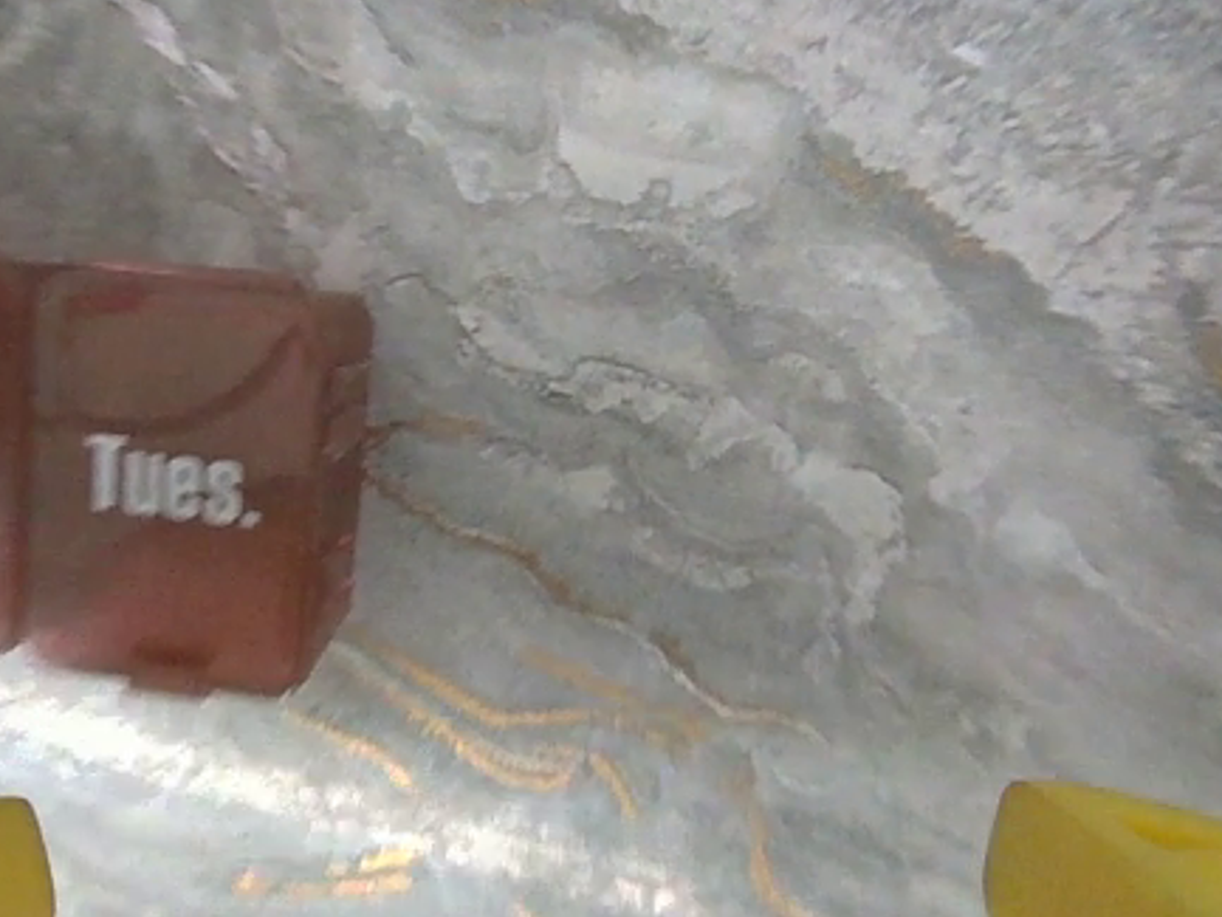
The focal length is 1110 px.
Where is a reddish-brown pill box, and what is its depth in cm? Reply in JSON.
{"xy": [52, 469], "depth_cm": 10.1}
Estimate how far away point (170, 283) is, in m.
0.099
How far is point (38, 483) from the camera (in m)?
0.101
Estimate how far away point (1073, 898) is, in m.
0.081
